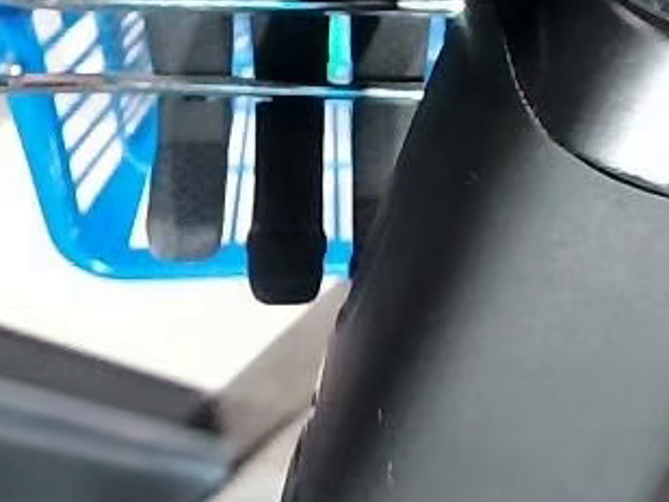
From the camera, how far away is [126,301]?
2.917 ft

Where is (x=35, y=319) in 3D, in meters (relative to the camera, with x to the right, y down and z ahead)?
(-0.357, 0.079, 0.870)

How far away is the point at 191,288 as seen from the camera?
35.53 inches

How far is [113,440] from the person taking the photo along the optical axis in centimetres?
85.0

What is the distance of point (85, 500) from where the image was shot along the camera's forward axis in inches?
35.57

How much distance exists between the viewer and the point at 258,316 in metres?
0.972

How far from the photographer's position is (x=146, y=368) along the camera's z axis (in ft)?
3.214

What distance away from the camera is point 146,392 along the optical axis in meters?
0.952

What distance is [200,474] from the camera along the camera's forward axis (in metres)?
0.930

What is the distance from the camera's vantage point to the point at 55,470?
2.773 ft
